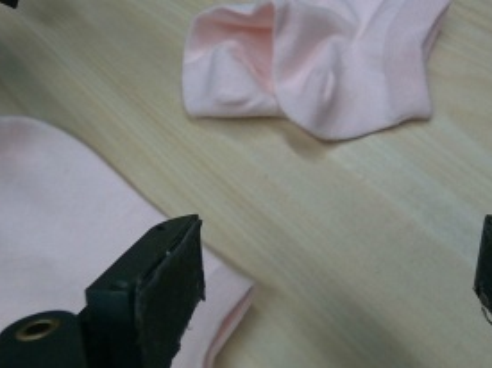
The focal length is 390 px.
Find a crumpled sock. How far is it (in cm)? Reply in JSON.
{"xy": [321, 61], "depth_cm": 17.6}
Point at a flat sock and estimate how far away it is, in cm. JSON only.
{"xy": [24, 206], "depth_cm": 18.1}
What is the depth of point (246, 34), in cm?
18.5
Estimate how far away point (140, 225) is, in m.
0.171
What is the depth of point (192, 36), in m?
0.193
